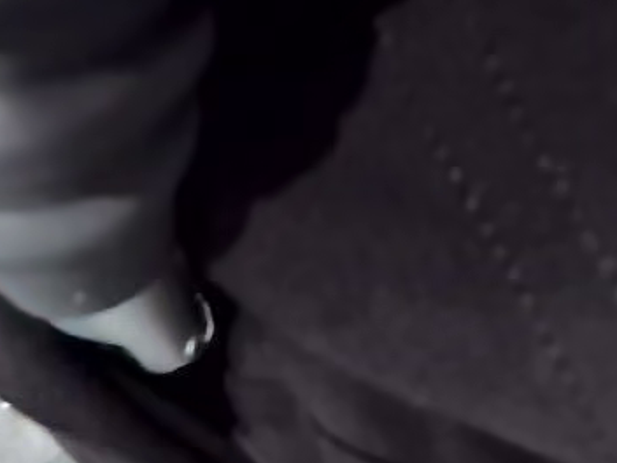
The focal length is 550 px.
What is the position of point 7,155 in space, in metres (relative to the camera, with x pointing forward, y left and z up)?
(0.062, 0.033, 0.008)

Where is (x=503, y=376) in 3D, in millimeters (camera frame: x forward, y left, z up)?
(70, -25, -19)

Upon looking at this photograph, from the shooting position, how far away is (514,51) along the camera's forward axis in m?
0.08

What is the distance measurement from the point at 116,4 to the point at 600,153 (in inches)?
2.37

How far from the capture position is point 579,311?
0.215 ft

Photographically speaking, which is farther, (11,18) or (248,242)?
(248,242)

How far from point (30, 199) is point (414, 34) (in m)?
0.05

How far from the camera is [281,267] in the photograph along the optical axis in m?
0.08

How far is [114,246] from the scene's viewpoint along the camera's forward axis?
7.6 cm

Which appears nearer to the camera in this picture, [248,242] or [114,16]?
[114,16]

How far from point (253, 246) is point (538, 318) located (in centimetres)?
4.2

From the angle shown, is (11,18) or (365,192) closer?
(11,18)

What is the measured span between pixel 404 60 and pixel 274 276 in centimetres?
3.5

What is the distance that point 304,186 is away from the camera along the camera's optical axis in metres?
0.08

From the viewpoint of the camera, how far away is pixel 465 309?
0.234 feet

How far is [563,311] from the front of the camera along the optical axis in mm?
67

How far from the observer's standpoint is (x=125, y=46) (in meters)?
0.06

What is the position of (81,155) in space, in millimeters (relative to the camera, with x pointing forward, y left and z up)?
(66, 27, 9)

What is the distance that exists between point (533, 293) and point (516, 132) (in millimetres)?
23

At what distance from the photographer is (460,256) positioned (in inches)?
2.83

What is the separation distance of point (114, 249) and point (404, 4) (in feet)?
0.16
